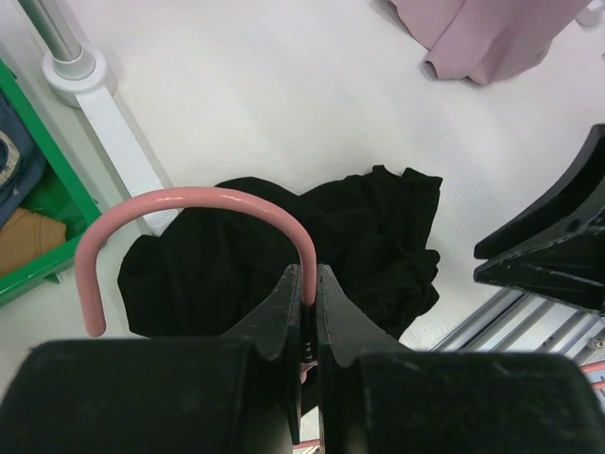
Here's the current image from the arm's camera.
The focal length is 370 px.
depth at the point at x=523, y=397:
1.2 inches
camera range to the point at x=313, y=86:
16.2 inches
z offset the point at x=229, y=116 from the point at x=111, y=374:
13.8 inches
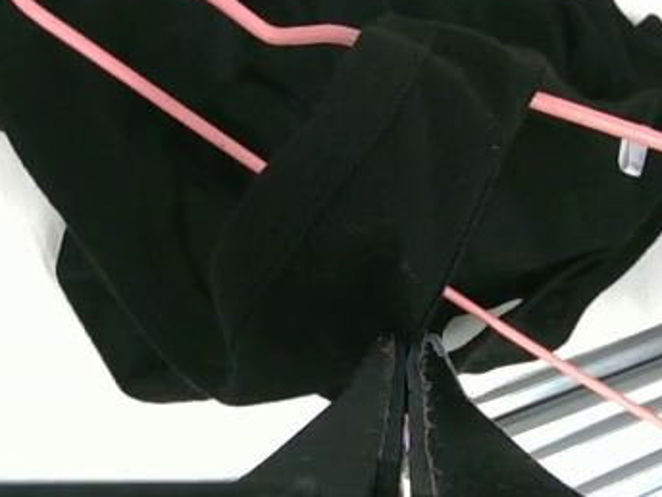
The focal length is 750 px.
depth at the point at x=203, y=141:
11.1 inches
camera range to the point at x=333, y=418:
3.9 inches
